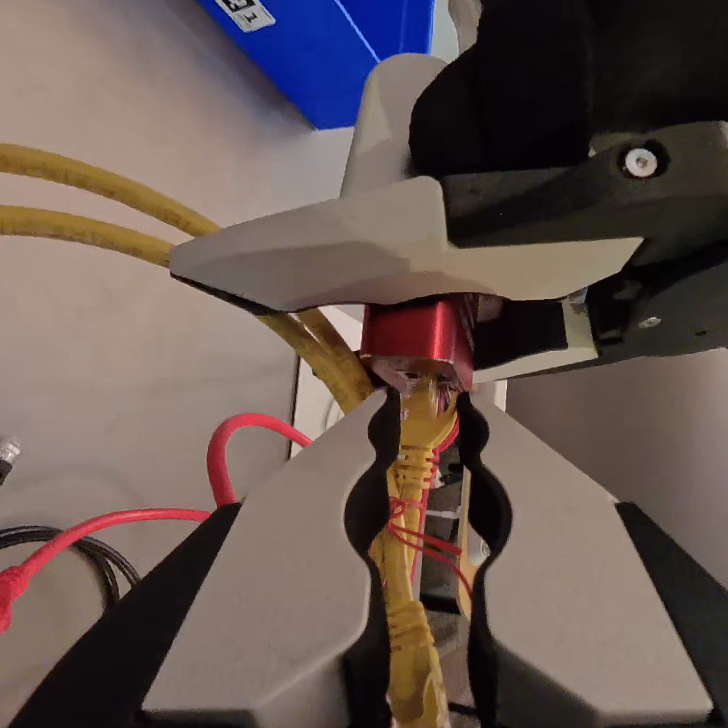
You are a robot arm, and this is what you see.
From the lens, pixel <266, 380> is about 0.47 m away.
Comparing how far pixel <120, 266> and pixel <516, 202> are from the camera, the nearer is pixel <516, 202>.
The distance between the lens and pixel <454, 214> is 0.11 m.
The range from the camera to pixel <455, 662> is 2.40 m.
A straight line from pixel <266, 380> to pixel <516, 202> would be 0.38 m long.
The image puts pixel <134, 26> at a depth of 0.40 m.
The distance between the lens and pixel <126, 37> is 0.39 m.
